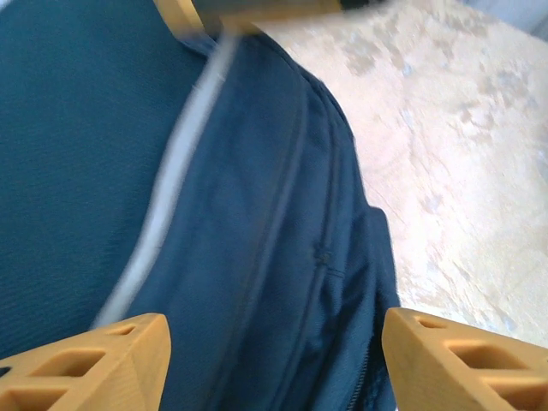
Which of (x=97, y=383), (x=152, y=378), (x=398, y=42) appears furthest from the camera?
(x=398, y=42)

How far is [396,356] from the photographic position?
3.35 inches

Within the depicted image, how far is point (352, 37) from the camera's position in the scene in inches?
14.31

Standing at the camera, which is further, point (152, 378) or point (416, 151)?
point (416, 151)

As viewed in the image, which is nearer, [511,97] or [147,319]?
[147,319]

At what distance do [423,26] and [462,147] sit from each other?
0.178 meters

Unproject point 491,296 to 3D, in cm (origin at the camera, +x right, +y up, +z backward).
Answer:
(16.5, -6.9, -24.6)

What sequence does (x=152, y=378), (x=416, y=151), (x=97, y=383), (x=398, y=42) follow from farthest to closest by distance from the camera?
(x=398, y=42)
(x=416, y=151)
(x=152, y=378)
(x=97, y=383)

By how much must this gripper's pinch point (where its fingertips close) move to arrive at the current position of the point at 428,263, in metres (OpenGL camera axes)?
(0.118, -0.011, -0.157)

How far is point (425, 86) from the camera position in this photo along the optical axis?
0.344 meters

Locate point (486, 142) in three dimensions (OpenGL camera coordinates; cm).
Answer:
(20.9, 5.9, -31.9)

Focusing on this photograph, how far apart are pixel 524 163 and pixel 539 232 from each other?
0.240 ft

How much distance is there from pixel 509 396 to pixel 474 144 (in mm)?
311

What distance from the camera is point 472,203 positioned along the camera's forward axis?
0.926 feet

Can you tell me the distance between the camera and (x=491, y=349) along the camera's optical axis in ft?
0.229

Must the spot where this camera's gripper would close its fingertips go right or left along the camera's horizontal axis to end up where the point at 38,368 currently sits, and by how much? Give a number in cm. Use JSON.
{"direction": "left", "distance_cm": 4.7}

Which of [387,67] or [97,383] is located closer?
[97,383]

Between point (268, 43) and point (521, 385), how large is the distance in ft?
0.588

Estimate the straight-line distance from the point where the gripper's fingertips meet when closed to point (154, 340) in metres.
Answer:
0.032

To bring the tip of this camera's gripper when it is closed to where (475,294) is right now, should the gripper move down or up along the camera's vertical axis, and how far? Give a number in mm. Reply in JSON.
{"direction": "down", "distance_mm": 34}

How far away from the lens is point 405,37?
0.378m

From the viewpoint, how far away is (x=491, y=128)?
330 mm

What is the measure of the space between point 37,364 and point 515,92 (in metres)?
0.458

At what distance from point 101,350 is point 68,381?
0.011m

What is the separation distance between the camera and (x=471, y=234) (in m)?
0.268

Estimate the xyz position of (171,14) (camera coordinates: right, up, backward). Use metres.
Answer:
(-0.034, 0.066, -0.115)

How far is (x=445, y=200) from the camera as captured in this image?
0.917ft
